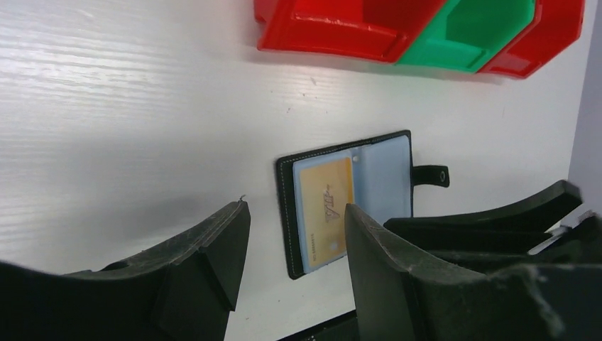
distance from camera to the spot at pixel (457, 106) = 36.0 cm
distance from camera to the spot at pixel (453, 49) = 26.3 cm
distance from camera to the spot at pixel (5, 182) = 15.1 cm
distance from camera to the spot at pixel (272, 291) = 25.1 cm
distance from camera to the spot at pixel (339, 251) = 27.8 cm
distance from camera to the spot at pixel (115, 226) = 18.1 cm
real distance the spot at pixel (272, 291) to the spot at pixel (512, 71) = 35.4 cm
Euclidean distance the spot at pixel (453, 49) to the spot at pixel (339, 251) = 20.2 cm
